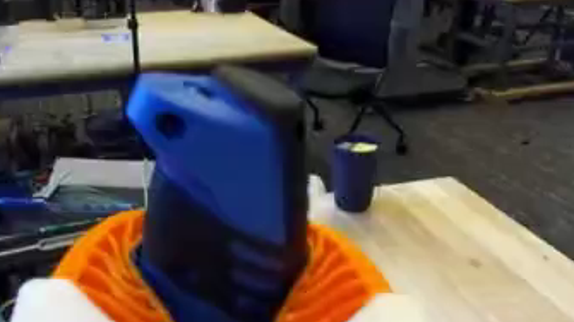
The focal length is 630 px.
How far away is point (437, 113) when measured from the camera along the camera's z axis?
431.1 cm

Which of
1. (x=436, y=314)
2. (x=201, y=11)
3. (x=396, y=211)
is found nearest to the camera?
(x=436, y=314)

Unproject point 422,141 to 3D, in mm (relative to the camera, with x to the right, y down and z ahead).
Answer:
(791, -113, 3839)

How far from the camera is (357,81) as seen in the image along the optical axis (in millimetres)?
3581

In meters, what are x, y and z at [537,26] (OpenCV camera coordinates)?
(1.862, -1.006, 5.011)

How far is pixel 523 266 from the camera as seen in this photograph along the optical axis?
2.736ft

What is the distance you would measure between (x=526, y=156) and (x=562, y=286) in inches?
120.75

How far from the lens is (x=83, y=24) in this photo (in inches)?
108.41

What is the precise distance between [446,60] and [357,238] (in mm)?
4483

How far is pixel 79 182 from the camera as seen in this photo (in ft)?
3.979

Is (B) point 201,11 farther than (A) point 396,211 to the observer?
Yes

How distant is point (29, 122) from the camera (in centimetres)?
288.7

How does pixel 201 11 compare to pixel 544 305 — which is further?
pixel 201 11

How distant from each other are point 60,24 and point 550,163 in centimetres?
265.6

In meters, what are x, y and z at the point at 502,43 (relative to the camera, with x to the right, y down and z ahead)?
(1.510, -0.825, 4.680)

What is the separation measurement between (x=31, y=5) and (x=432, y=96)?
8.831 ft

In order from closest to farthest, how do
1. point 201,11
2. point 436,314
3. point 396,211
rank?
1. point 436,314
2. point 396,211
3. point 201,11

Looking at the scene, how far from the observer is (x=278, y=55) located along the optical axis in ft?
8.107

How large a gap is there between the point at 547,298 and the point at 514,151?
10.282 feet

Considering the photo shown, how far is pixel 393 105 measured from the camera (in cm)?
442.7

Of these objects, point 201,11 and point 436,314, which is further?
point 201,11

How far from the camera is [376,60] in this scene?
10.787 feet

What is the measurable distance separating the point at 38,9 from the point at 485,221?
333.6 cm
